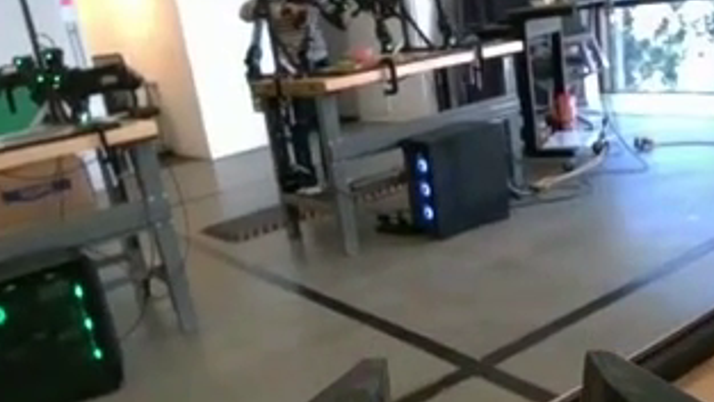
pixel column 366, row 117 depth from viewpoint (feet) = 12
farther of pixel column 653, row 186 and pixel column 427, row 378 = pixel column 653, row 186
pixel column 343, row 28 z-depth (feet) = 11
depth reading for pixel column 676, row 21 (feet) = 16
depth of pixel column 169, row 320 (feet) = 10
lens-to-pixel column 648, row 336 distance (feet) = 7
